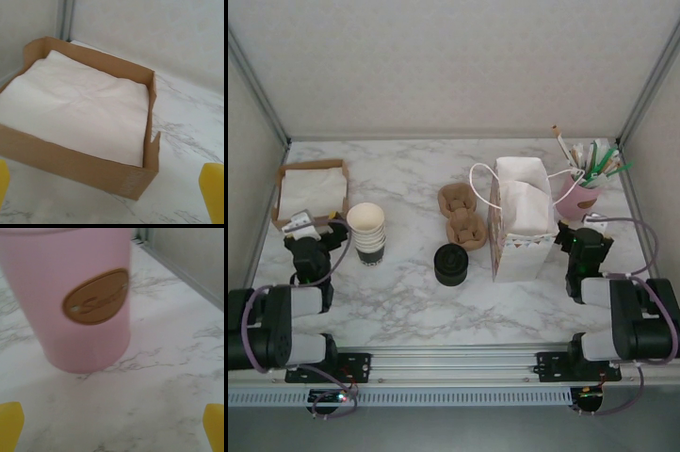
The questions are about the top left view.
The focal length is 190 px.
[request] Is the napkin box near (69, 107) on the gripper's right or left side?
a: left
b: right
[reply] a
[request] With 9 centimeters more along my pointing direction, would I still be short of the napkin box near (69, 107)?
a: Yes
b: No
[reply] a
